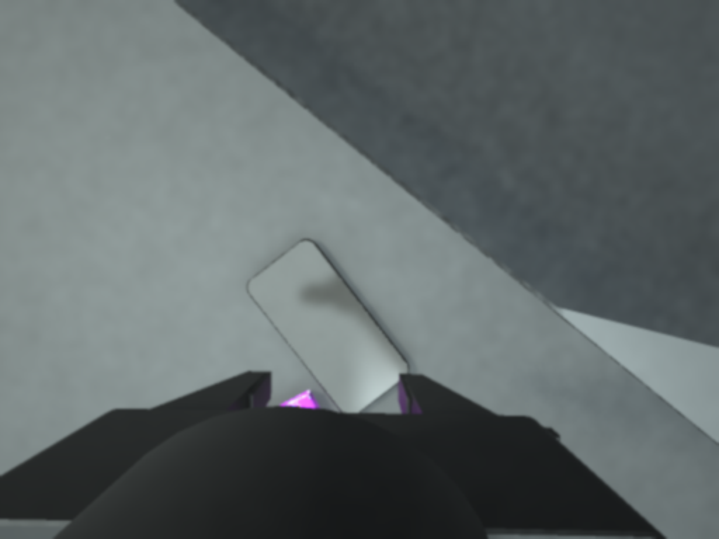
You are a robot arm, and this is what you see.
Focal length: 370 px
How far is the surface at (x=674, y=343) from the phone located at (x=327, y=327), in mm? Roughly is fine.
1354
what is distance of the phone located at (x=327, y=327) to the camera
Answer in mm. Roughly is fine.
311
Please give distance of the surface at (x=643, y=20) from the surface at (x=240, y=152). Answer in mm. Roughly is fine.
325
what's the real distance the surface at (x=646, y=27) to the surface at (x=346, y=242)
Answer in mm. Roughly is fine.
280
